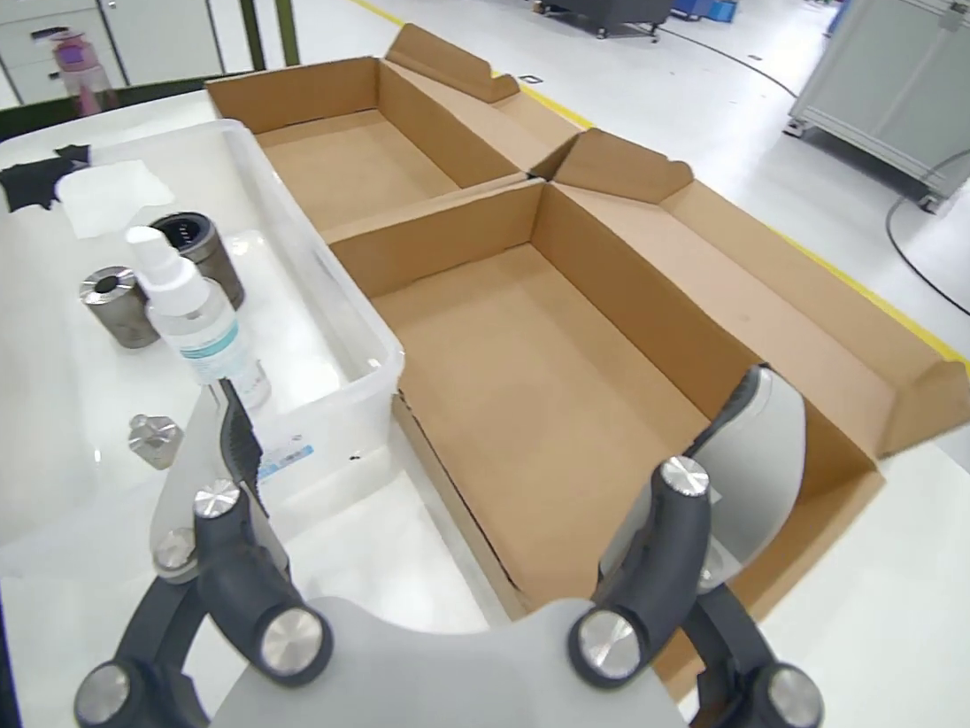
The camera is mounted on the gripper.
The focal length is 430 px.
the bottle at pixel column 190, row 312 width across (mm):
41
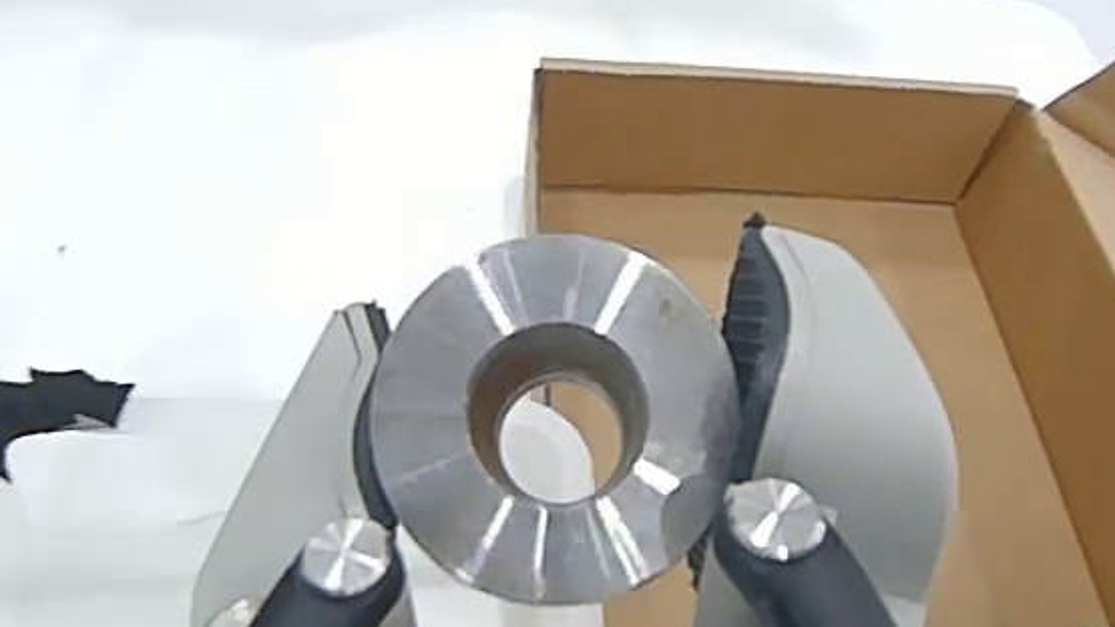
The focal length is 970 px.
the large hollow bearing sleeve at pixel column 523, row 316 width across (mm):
41
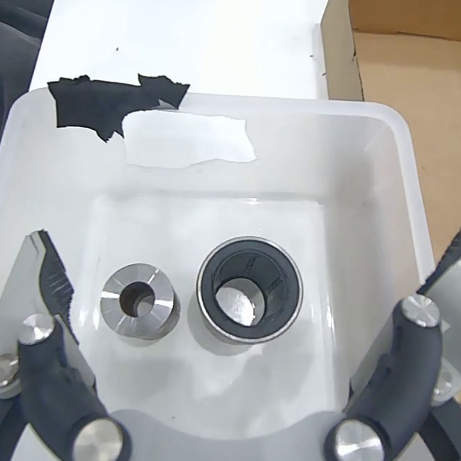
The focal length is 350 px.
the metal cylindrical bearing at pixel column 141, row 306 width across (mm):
41
